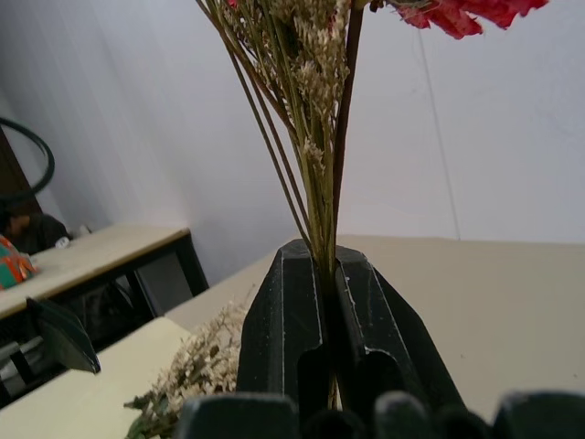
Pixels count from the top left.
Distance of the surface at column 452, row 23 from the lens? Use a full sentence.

From where the picture was taken, the surface at column 452, row 23 is about 8.8 cm away.

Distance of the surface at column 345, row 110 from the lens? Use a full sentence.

From where the picture was taken, the surface at column 345, row 110 is about 7.9 cm away.

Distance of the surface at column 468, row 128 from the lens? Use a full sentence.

From where the picture was taken, the surface at column 468, row 128 is about 52.2 cm away.

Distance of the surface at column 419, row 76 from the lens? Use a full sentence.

From where the picture was taken, the surface at column 419, row 76 is about 54.5 cm away.

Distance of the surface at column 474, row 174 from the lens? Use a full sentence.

From where the picture was taken, the surface at column 474, row 174 is about 54.1 cm away.

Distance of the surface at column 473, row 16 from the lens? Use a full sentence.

From where the picture was taken, the surface at column 473, row 16 is about 8.7 cm away.

